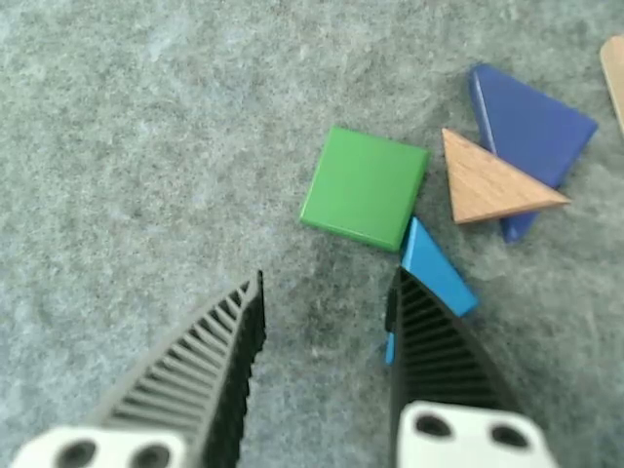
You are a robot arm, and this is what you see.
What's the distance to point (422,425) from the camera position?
~74 mm.
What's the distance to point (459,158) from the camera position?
~133 mm.
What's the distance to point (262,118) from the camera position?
~152 mm.
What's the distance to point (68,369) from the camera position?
~140 mm.
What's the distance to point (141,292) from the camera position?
~143 mm.
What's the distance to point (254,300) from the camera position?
~112 mm.
